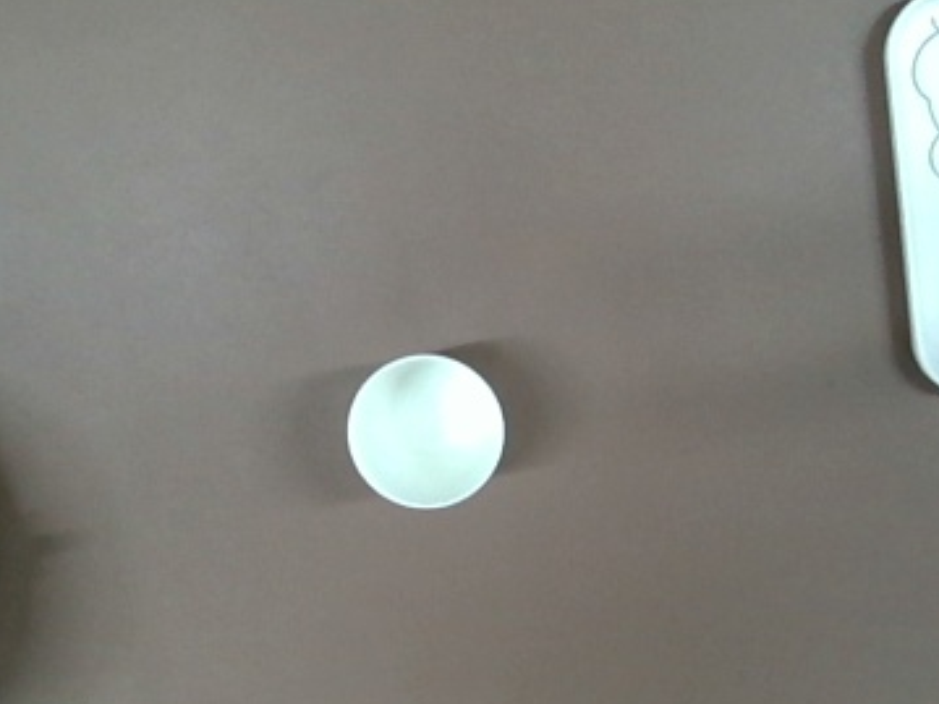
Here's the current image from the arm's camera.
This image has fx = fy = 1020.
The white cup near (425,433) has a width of 76mm.
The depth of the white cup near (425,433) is 500mm.
